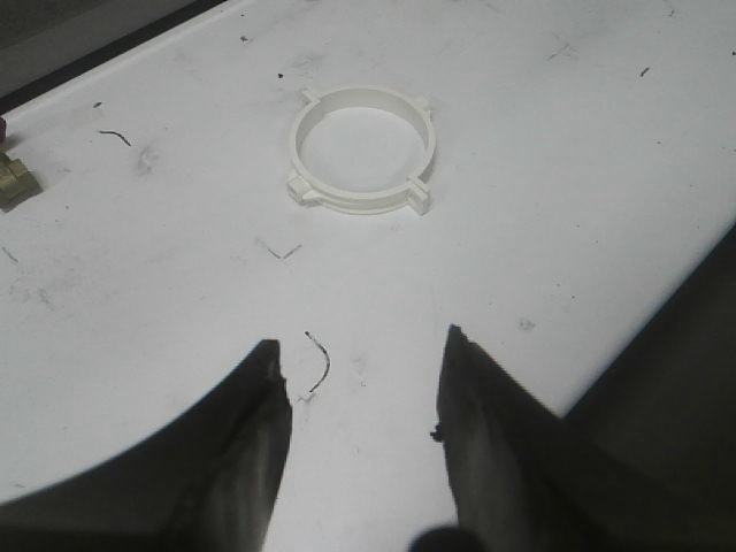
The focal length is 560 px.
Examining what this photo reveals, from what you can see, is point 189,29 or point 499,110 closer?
point 499,110

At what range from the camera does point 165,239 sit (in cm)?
42.2

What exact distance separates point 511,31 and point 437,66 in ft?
0.287

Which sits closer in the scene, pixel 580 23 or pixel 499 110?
pixel 499 110

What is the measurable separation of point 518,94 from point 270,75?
8.79 inches

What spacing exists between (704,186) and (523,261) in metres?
0.164

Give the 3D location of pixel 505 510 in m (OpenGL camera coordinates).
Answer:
(0.020, -0.038, -0.083)

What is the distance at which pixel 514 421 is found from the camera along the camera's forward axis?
0.282 feet

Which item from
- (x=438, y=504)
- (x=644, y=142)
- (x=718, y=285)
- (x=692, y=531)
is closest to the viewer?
(x=692, y=531)

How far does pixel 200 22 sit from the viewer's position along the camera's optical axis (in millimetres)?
558

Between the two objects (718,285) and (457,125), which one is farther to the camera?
(457,125)

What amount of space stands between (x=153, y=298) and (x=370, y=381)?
163 mm

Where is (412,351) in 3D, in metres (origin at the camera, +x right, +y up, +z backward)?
(0.029, -0.066, -0.372)

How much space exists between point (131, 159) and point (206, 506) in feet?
1.459

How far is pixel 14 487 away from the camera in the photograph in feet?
1.081

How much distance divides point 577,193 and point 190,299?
0.301 metres

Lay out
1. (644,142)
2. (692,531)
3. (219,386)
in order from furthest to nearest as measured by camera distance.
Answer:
1. (644,142)
2. (219,386)
3. (692,531)

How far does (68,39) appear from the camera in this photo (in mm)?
501

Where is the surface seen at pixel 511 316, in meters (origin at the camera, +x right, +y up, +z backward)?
(0.097, -0.045, -0.384)

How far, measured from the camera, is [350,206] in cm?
42.6

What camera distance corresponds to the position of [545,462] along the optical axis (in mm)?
75

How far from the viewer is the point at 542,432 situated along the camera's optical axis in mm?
83

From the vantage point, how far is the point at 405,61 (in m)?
0.526
